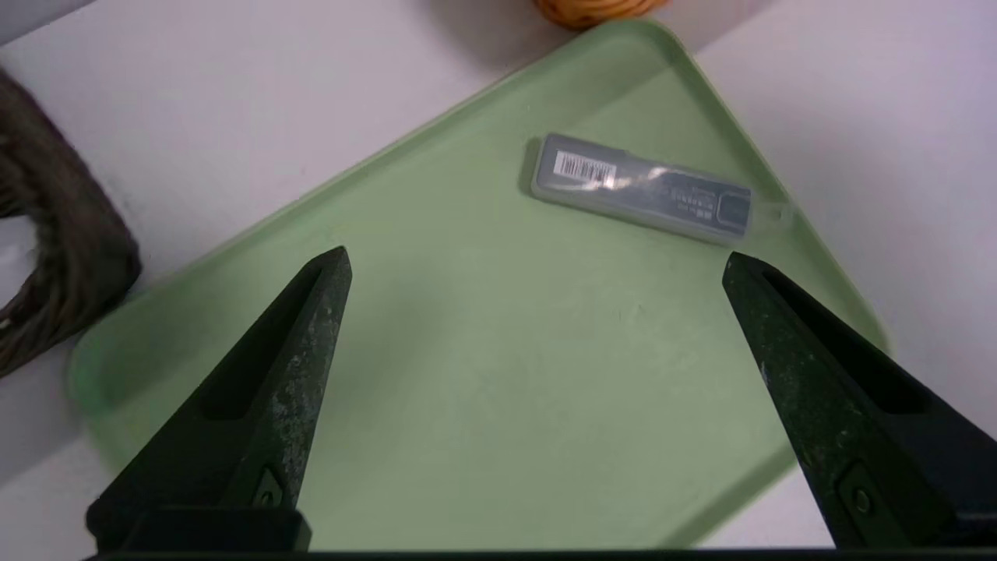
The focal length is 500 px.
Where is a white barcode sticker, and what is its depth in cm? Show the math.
Position in the image: (576, 166)
Opposite edges: (554, 161), (613, 175)
Size in pixels = √((613 − 554)² + (175 − 161)²) = 61 px
True size ≈ 3.4 cm
Distance = focal length × true size / size in pixels = 500 × 3.4 / 61 = 27.9 cm
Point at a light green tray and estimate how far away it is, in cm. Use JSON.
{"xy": [548, 419], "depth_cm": 27.3}
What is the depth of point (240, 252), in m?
0.271
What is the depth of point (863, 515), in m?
0.076
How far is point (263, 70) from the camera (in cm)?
28.8
